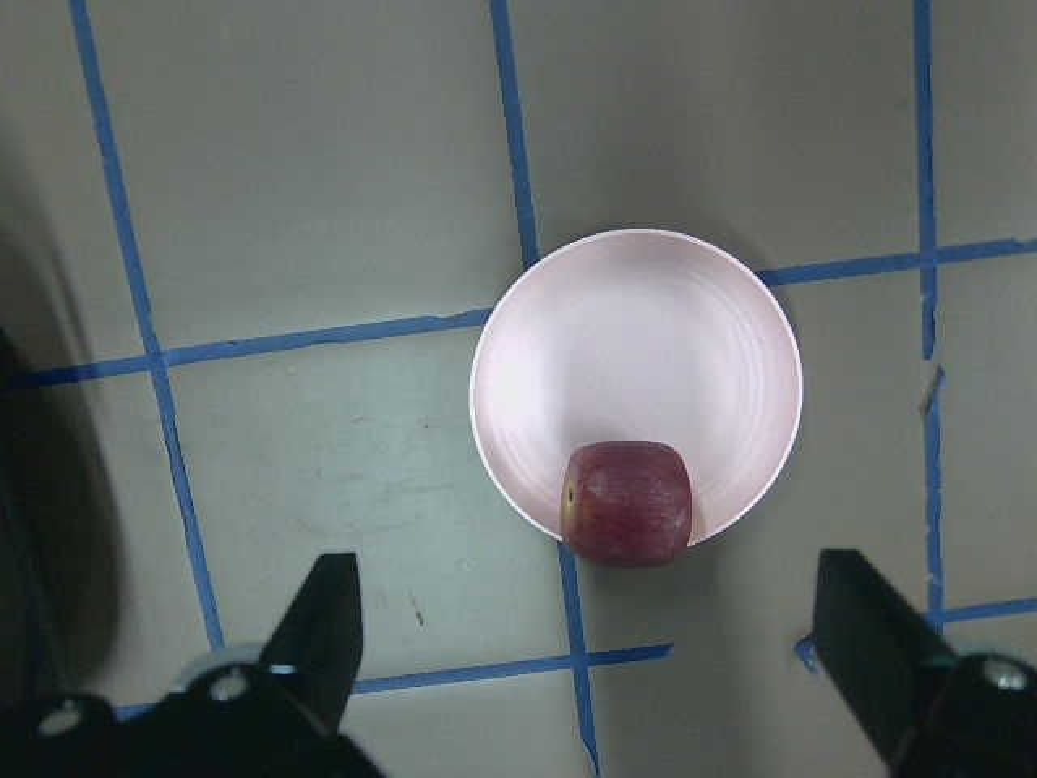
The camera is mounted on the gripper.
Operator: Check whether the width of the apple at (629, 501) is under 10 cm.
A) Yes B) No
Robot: A)
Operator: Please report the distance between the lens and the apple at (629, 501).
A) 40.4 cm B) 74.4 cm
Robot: A)
